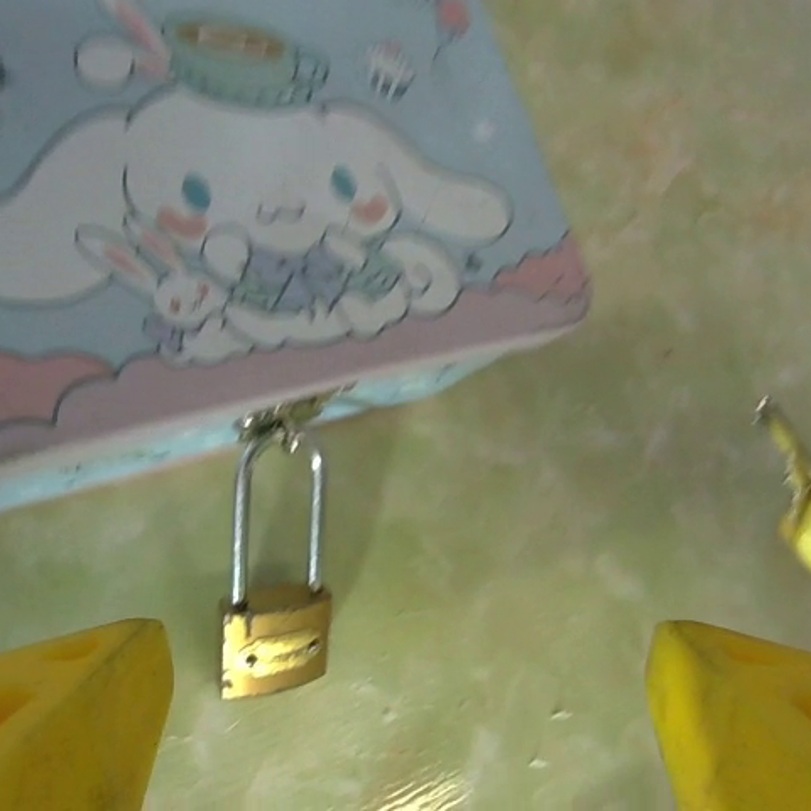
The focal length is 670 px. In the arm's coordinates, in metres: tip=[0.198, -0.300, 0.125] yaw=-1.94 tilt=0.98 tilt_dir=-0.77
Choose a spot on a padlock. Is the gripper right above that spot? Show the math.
Padlock: at (274, 642)
Spot straight below the gripper: (236, 627)
Error right in the picture ≈ 0.011 m
Error up in the picture ≈ -0.003 m
Picture right, in the arm's axes = (cos(yaw), sin(yaw)) = (cos(-1.94), sin(-1.94)) = (-0.361, -0.933)
Picture up, in the arm's axes = (-sin(yaw), cos(yaw)) = (0.933, -0.361)
Move = error right · picture right + error up · picture up = 0.011 · (-0.361, -0.933) + (-0.003) · (0.933, -0.361) = (-0.007, -0.009) m
Goal = tip + move = (0.198, -0.300) + (-0.007, -0.009) = (0.191, -0.309) m
Distance to move = √((-0.007)² + (-0.009)²) = 0.011 m
Lined up (within 0.02 m)? 0.011 < 0.02, so yes
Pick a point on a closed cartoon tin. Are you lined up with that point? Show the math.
Closed cartoon tin: at (198, 220)
Spot straight below the gripper: (236, 627)
Error right in the picture ≈ -0.031 m
Error up in the picture ≈ 0.077 m
Picture right, in the arm's axes = (cos(yaw), sin(yaw)) = (cos(-1.94), sin(-1.94)) = (-0.361, -0.933)
Picture up, in the arm's axes = (-sin(yaw), cos(yaw)) = (0.933, -0.361)
Move = error right · picture right + error up · picture up = -0.031 · (-0.361, -0.933) + 0.077 · (0.933, -0.361) = (0.083, 0.001) m
Goal = tip + move = (0.198, -0.300) + (0.083, 0.001) = (0.281, -0.299) m
Distance to move = √(0.083² + 0.001²) = 0.083 m
Lined up (within 0.02 m)? 0.083 ≥ 0.02, so no
